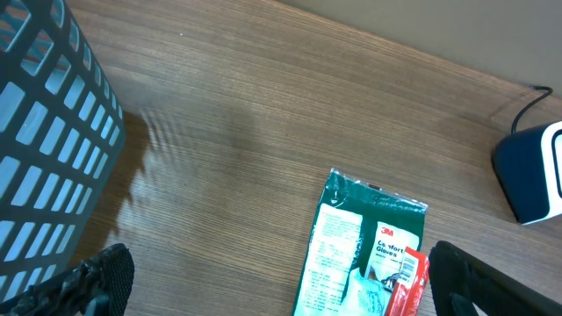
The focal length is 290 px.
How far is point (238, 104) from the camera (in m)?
0.379
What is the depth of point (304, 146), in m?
0.375
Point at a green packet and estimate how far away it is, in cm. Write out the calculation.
Pixel: (367, 224)
Endpoints: (310, 241), (401, 264)
Apparent size = sqrt((401 - 310)**2 + (264 - 241)**2) = 94 px
Actual size ~ 11.2 cm
Depth = focal length * actual size / apparent size = 290 * 11.2 / 94 = 34.6 cm
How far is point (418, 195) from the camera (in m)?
0.377
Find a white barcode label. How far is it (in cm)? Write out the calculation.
Pixel: (408, 270)
Endpoints: (404, 285), (412, 256)
Apparent size = sqrt((412 - 404)**2 + (285 - 256)**2) = 30 px
Actual size ~ 3.4 cm
Depth = focal length * actual size / apparent size = 290 * 3.4 / 30 = 32.9 cm
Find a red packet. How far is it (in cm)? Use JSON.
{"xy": [408, 288], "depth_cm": 32.8}
